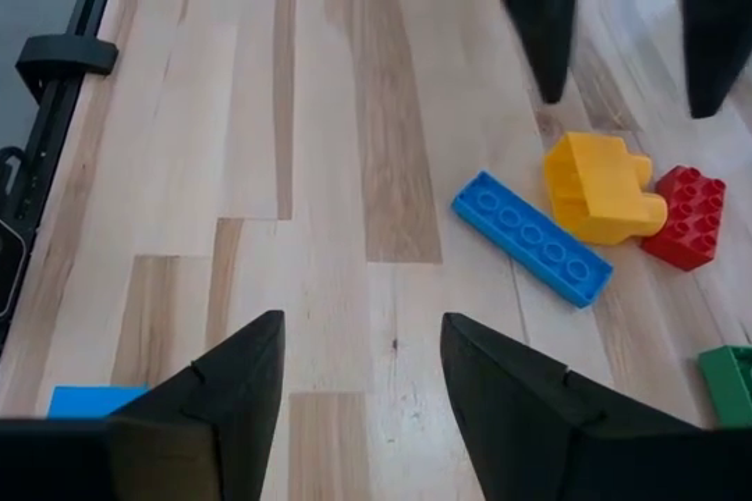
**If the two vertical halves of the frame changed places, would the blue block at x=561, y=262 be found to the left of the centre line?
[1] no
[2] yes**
2

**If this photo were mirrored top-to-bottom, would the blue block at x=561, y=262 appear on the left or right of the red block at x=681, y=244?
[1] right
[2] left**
2

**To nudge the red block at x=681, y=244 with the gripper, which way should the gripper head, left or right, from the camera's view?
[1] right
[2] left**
1

